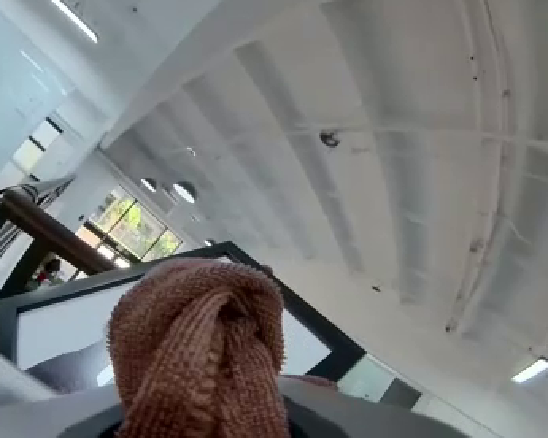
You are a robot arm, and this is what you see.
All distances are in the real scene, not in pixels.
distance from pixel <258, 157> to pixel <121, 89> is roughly 3.010 meters
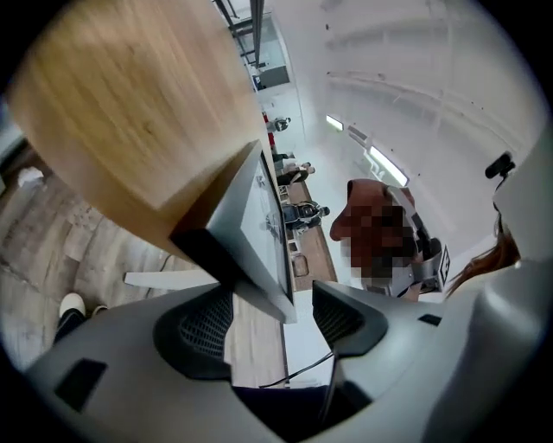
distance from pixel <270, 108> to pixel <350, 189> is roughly 5.752 meters
